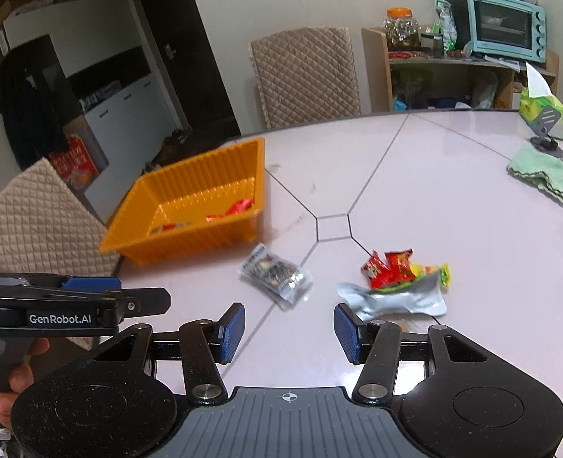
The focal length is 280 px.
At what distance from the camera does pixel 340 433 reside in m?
0.043

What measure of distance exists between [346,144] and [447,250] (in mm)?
315

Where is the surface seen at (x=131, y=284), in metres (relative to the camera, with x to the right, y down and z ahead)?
(-0.243, 0.086, 0.406)

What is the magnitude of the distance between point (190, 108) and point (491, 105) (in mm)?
3033

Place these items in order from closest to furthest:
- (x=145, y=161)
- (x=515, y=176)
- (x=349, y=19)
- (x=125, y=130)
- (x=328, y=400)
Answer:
(x=328, y=400) < (x=515, y=176) < (x=349, y=19) < (x=125, y=130) < (x=145, y=161)

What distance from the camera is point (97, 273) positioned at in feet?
2.808

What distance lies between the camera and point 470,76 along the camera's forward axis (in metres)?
1.075

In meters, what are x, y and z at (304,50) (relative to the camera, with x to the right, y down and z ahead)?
(0.091, -0.755, 1.024)

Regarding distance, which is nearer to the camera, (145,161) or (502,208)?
(502,208)

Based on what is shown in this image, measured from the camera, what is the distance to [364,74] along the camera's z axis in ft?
4.082

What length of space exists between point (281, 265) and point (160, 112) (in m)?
3.077

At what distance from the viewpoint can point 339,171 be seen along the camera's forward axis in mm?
479

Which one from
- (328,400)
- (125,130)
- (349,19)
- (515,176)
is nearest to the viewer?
(328,400)

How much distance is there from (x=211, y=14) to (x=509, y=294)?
1.556 metres

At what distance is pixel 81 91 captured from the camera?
5.648 feet

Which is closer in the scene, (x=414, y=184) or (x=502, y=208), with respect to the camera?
(x=502, y=208)

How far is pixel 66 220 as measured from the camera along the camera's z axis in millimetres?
772

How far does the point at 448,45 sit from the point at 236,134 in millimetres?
2161

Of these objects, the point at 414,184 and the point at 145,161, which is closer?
the point at 414,184

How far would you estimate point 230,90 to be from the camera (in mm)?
1387

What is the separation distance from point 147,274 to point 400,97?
4.374ft

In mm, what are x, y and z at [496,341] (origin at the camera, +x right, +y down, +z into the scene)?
(218, 111, 209)

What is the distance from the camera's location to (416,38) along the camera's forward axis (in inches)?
36.72
